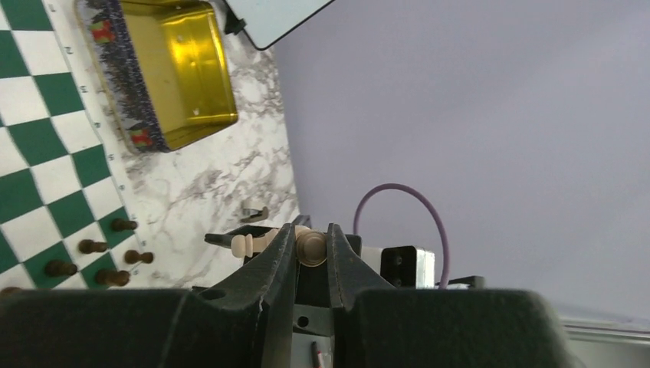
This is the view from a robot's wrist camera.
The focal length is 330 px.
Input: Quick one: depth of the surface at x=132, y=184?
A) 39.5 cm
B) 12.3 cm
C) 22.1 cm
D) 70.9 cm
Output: A
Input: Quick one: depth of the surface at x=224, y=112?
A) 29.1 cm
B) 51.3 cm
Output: B
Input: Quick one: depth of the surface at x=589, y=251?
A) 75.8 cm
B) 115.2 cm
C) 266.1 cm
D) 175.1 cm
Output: A
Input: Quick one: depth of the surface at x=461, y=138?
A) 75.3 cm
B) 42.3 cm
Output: A
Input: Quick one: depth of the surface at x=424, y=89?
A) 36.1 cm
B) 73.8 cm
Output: B
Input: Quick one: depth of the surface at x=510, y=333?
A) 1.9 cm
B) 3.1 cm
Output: B
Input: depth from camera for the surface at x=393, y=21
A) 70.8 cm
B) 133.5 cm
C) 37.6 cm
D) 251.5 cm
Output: A
